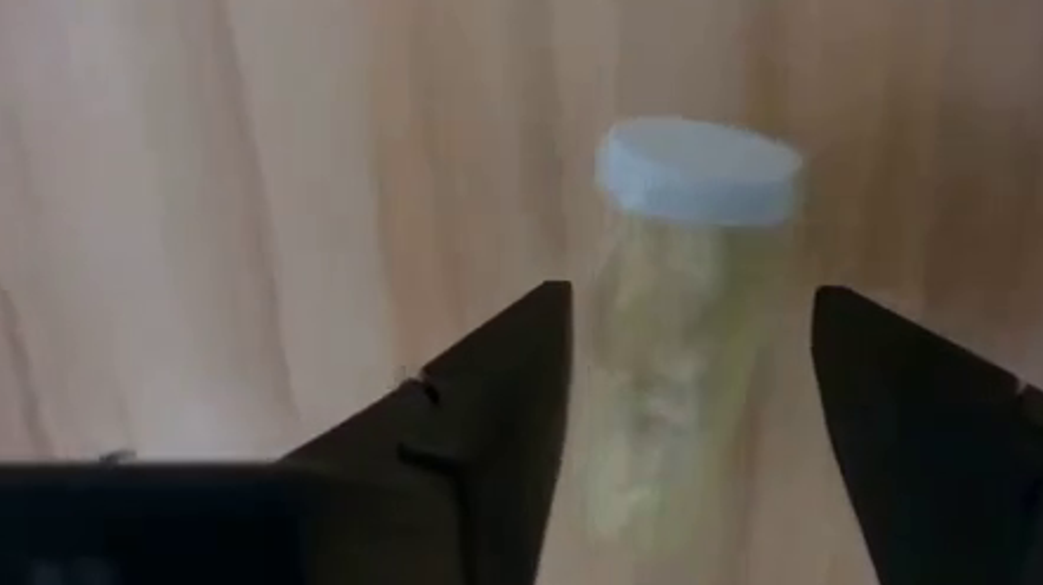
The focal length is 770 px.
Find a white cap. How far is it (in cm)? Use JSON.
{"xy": [692, 173], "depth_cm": 10.0}
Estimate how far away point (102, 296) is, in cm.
14.4
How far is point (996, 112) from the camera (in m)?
0.101
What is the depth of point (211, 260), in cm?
13.6
